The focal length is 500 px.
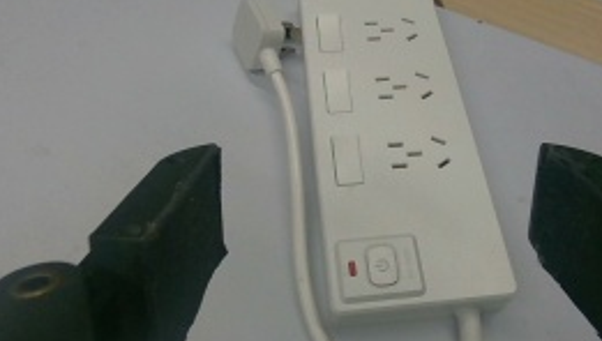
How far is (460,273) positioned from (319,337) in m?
0.07

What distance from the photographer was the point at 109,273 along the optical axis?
0.07 meters

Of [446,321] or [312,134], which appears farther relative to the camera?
[312,134]

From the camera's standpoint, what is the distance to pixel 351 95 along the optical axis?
0.911 feet

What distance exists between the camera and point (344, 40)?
0.30 meters

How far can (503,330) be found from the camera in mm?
239

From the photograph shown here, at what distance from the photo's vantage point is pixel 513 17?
369 millimetres

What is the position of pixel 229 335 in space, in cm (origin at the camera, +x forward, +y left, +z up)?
(24.2, 3.3, -7.7)

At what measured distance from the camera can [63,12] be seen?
1.145 ft

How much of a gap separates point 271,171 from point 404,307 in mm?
106

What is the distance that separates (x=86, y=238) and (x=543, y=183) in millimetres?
236

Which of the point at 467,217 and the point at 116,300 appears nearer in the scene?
the point at 116,300

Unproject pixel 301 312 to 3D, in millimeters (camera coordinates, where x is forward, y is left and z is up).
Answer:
(246, -1, -68)

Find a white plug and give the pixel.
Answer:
(254,35)

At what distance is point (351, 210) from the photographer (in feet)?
0.80

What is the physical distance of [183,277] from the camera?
81 mm

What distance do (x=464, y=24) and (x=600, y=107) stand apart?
0.10 m

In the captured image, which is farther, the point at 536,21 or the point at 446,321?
the point at 536,21
